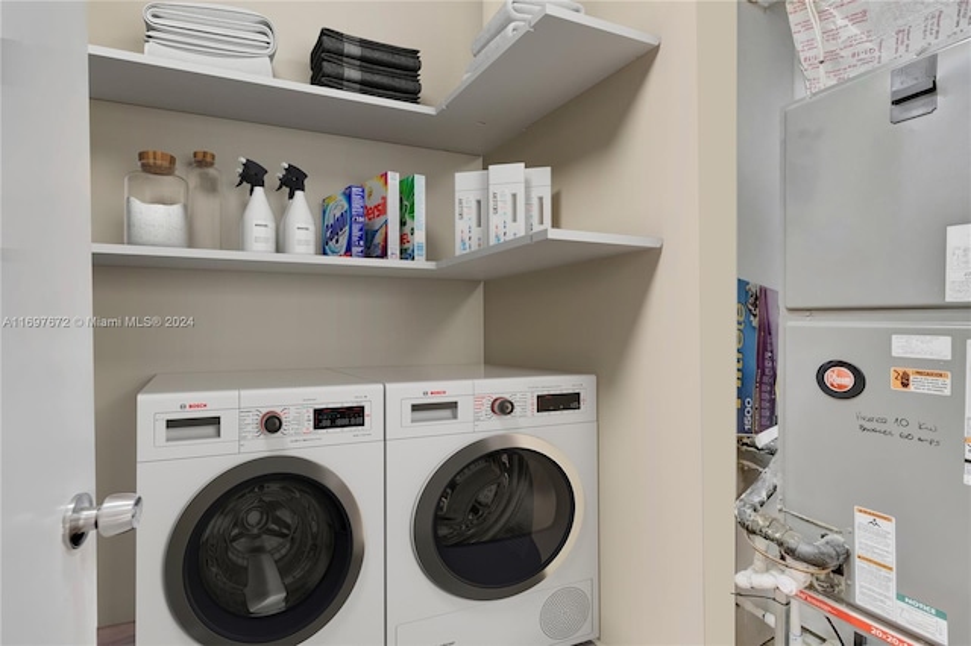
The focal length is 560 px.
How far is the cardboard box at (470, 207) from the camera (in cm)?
182.9
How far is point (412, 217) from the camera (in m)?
1.896
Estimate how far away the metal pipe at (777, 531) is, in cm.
136.5
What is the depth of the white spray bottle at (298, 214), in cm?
181.2
